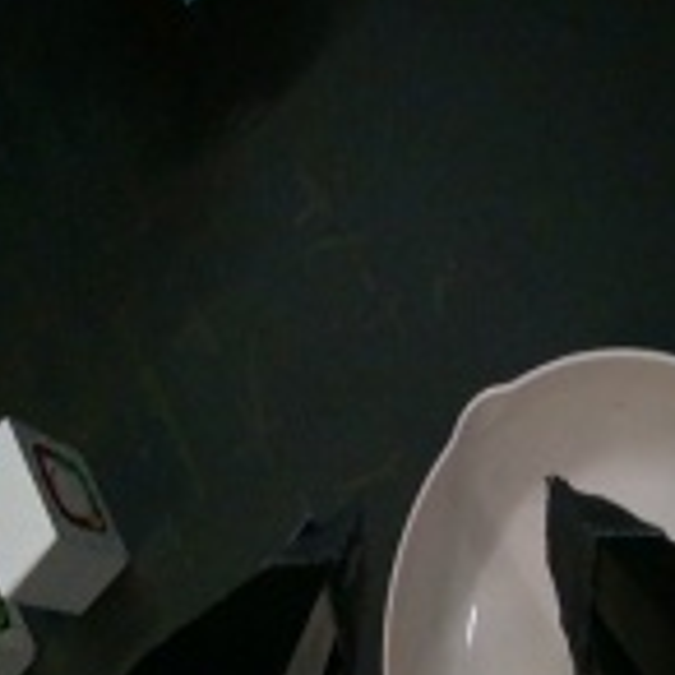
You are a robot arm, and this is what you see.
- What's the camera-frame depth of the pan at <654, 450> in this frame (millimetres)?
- 184 mm
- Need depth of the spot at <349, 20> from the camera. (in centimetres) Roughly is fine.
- 27 cm
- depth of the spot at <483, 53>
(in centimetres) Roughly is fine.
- 25 cm
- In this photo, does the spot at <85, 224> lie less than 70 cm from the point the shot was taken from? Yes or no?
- yes
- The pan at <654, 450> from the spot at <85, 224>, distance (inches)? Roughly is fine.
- 8 in
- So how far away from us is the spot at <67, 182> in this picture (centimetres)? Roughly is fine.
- 30 cm
